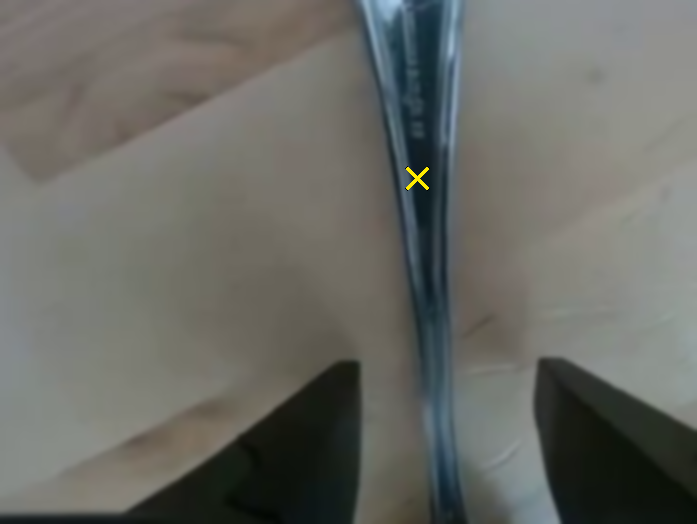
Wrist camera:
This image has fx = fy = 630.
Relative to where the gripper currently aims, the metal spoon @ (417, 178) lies 0.008 m left and 0.036 m up.
